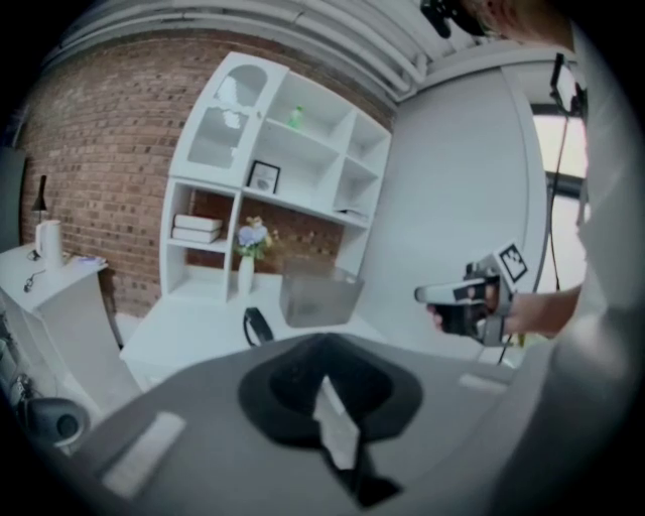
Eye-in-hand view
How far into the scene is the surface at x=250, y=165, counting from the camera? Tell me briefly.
The z-distance from the camera to the surface at x=250, y=165 is 63.3 centimetres.
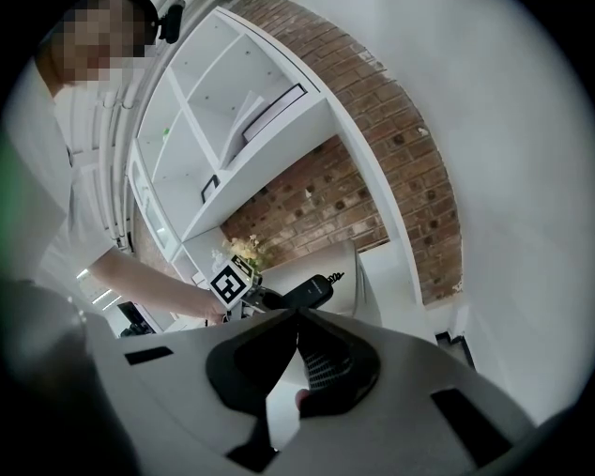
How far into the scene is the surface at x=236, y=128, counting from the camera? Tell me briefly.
The z-distance from the camera to the surface at x=236, y=128 is 23.9 centimetres.
